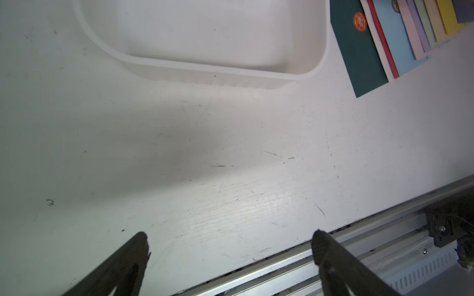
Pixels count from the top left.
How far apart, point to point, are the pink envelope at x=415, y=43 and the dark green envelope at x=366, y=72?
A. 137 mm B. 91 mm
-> A
